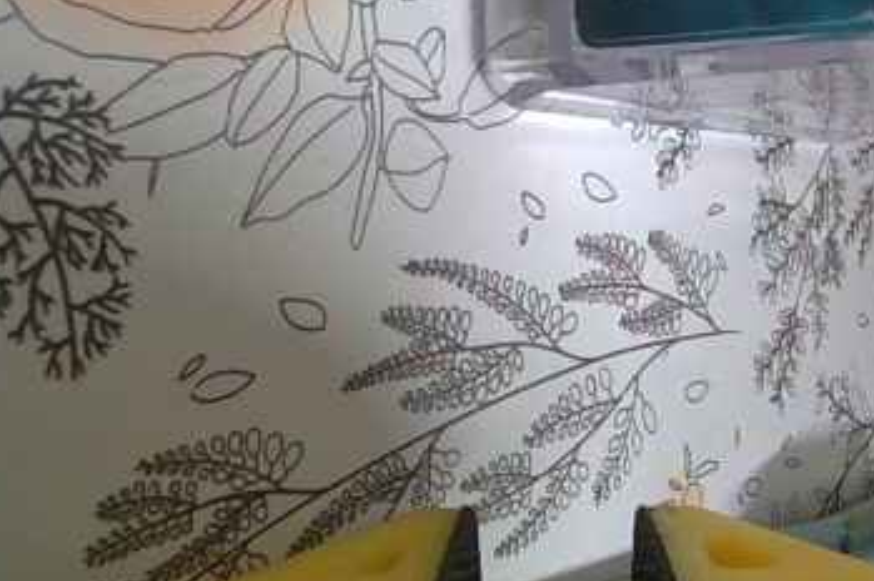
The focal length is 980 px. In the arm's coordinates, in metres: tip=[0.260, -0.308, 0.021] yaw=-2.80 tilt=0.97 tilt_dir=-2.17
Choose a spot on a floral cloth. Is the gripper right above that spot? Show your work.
Floral cloth: pixel (159, 264)
Where the gripper would land: (439, 520)
Offset right in the picture ≈ -0.033 m
Offset up in the picture ≈ 0.028 m
Picture right, in the arm's axes = (cos(yaw), sin(yaw)) = (cos(-2.80), sin(-2.80)) = (-0.942, -0.335)
Picture up, in the arm's axes = (-sin(yaw), cos(yaw)) = (0.335, -0.942)
Move = offset right × picture right + offset up × picture up = -0.033 × (-0.942, -0.335) + 0.028 × (0.335, -0.942) = (0.040, -0.015) m
Goal = tip + move = (0.260, -0.308) + (0.040, -0.015) = (0.300, -0.323) m
Distance to move = √(0.040² + (-0.015)²) = 0.043 m
Lined up (within 0.02 m)? 0.043 ≥ 0.02, so no
